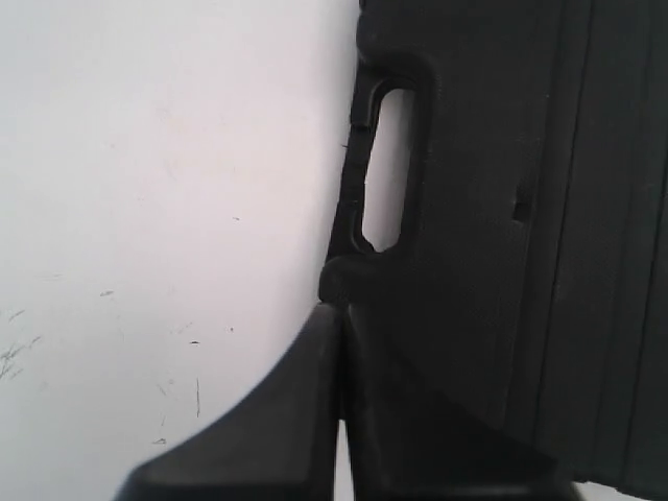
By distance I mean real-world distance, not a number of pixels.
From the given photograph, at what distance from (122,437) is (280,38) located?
0.292m

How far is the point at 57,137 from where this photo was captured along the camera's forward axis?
378 millimetres

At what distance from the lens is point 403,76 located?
0.260m

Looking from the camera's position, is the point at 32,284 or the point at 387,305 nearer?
the point at 387,305

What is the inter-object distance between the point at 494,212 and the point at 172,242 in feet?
0.708

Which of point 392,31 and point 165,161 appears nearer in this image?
point 392,31

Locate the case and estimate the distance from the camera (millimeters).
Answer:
(501, 209), 244 millimeters

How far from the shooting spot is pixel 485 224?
0.808 ft

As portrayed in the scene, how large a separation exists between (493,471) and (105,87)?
0.383 m

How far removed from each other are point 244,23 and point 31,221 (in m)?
0.213

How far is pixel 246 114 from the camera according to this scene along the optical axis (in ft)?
1.119

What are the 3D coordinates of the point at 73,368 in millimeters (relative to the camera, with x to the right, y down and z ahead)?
(-185, 100, 371)

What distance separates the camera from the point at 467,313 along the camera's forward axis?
247 millimetres

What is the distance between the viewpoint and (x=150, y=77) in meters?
0.360

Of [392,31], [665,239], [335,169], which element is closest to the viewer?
[665,239]

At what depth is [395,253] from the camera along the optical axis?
25.8 cm

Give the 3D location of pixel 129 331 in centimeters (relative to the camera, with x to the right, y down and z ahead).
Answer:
(-14.1, 7.1, 36.1)

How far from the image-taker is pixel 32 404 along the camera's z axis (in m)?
0.380
